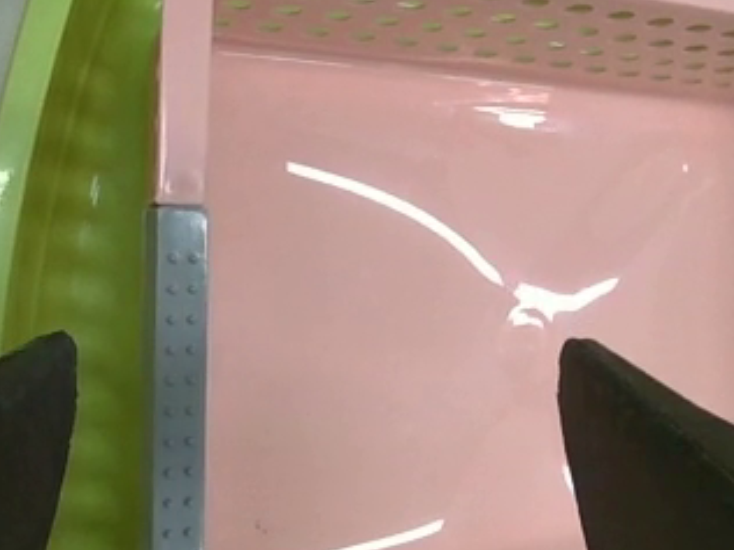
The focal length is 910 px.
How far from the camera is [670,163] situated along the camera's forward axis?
360 mm

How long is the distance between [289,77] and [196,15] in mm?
99

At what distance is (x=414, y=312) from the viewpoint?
31.0 centimetres

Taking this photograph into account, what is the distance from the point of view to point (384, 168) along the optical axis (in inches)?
12.04

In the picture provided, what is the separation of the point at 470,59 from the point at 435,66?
1.3cm

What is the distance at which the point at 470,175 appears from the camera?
12.59 inches

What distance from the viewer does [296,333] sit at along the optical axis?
0.292m

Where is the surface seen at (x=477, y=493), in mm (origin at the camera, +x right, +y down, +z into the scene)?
(38, 76, 321)

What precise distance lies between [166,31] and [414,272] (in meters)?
0.143

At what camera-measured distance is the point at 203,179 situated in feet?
0.633

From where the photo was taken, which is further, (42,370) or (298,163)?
(298,163)

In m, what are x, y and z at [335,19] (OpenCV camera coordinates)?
(-0.009, -0.073, 0.257)

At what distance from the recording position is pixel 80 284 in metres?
0.245

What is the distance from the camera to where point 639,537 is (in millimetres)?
109

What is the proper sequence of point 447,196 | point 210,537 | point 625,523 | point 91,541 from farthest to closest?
point 447,196, point 210,537, point 91,541, point 625,523

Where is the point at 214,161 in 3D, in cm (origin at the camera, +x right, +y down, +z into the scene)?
(-4.7, -3.5, 28.0)

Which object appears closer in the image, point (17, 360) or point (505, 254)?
point (17, 360)

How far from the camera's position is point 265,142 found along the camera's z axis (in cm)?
28.8

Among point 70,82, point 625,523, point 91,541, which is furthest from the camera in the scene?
point 91,541

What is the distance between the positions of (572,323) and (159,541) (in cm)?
19.5

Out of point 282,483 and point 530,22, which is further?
point 282,483

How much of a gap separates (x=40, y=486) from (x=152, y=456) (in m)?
0.053

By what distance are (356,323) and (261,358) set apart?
0.035m
